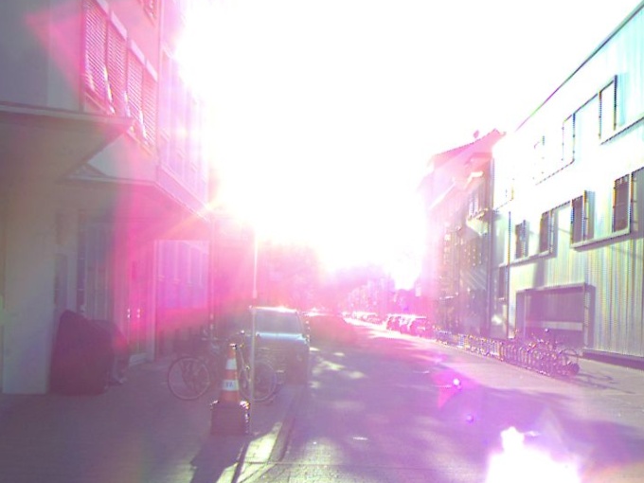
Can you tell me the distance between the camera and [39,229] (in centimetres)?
1504

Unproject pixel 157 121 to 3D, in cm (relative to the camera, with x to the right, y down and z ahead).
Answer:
(-434, -306, 2619)

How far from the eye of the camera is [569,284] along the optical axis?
3984 cm

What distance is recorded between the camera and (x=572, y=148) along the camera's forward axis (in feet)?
129

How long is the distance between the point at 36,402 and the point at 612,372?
18.5 metres

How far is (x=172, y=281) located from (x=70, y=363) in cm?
1276

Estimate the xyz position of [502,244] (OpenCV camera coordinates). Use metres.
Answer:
(10.76, 0.19, 55.07)

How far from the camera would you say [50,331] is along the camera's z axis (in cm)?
1522

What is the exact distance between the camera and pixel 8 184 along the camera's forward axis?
46.8ft

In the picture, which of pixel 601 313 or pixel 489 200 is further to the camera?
pixel 489 200

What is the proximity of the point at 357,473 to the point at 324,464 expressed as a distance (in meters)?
0.59

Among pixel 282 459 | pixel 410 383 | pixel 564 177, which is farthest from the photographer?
pixel 564 177

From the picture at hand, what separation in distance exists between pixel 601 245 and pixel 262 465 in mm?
27654

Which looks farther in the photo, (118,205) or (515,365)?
(515,365)

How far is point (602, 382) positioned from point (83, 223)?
13690 millimetres

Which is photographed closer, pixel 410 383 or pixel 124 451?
pixel 124 451

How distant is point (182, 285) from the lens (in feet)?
96.7

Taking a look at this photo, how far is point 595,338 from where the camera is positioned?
3502cm

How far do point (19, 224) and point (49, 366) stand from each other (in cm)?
217

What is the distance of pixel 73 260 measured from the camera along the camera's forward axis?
16.7m

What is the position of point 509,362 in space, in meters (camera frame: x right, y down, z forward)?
(6.58, 4.07, 32.22)

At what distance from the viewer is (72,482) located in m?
8.22

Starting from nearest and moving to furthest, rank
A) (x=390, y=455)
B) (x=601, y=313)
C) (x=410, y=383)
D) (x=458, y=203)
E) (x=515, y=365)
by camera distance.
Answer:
1. (x=390, y=455)
2. (x=410, y=383)
3. (x=515, y=365)
4. (x=601, y=313)
5. (x=458, y=203)
